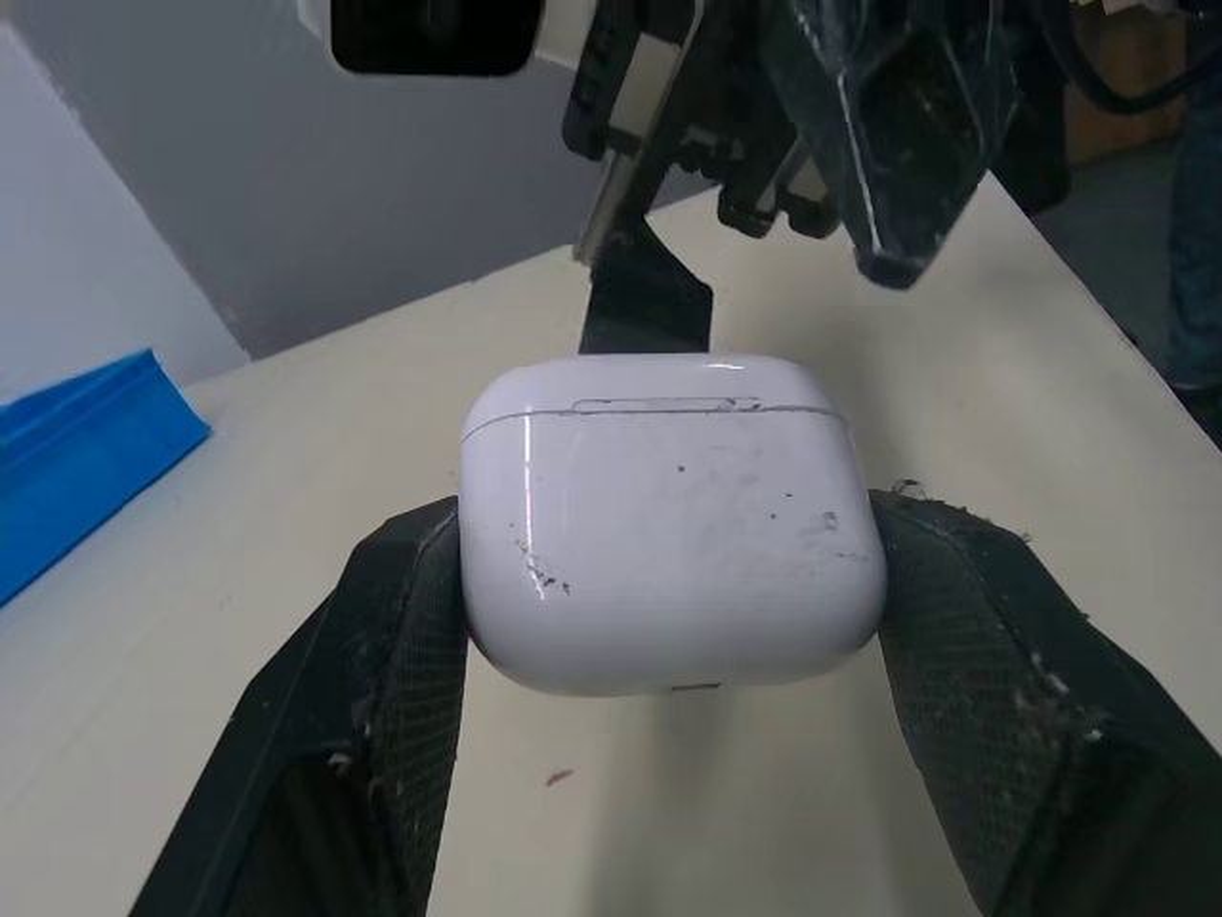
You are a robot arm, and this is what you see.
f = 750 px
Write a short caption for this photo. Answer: A robotic gripper holds a glossy, rounded case above a pale tabletop.
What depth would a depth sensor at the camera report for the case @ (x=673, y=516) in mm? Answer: 84 millimeters
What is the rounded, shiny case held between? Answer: Two black gripper fingers
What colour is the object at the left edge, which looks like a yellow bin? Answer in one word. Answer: Blue
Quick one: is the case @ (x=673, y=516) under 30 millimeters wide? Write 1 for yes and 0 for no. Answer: 0
